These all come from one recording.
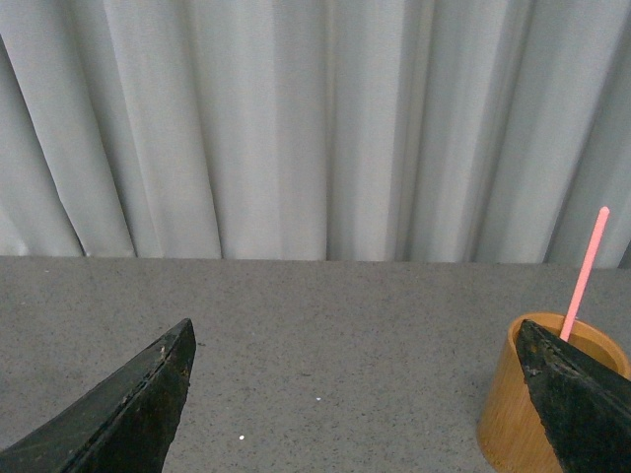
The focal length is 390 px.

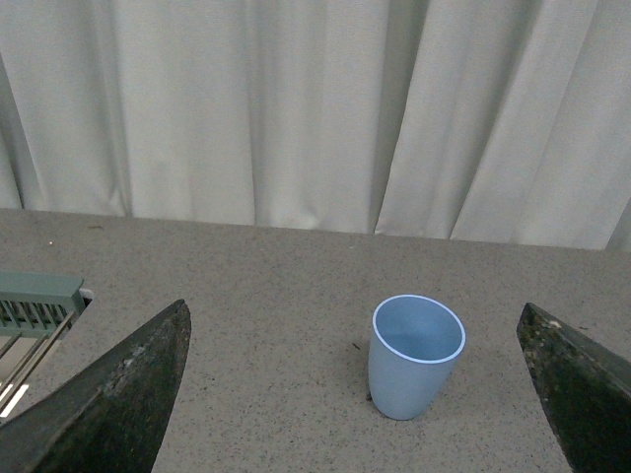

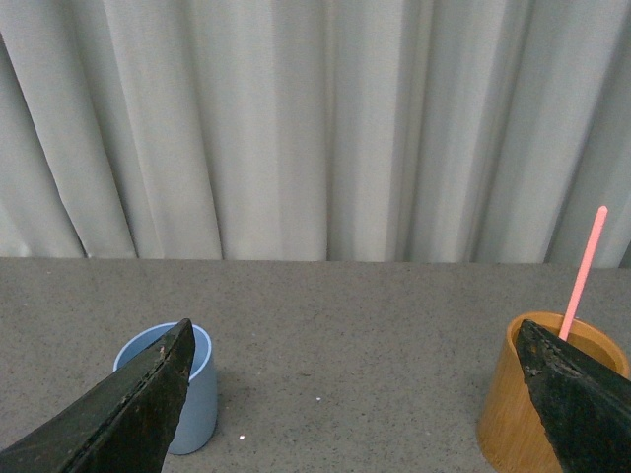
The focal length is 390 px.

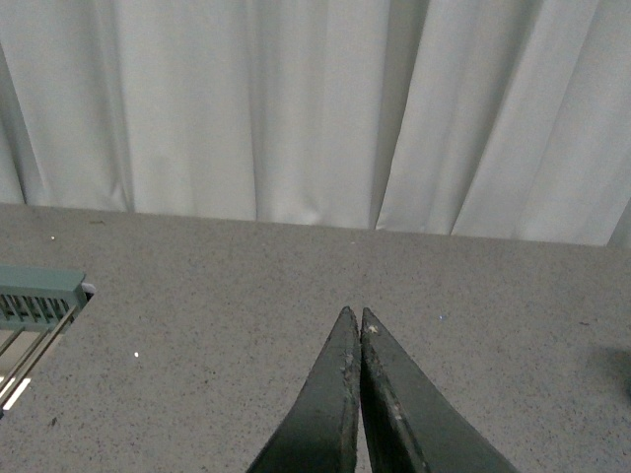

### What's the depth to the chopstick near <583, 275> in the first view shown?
0.318 metres

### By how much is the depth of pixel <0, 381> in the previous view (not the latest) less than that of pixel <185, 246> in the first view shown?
0.192 metres

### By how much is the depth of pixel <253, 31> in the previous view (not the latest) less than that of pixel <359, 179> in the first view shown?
0.118 metres

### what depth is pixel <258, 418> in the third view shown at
0.394 metres

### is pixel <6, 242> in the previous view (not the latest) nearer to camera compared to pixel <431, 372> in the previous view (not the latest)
no

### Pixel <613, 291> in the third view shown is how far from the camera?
0.563 metres

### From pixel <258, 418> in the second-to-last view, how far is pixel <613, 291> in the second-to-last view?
0.528 metres

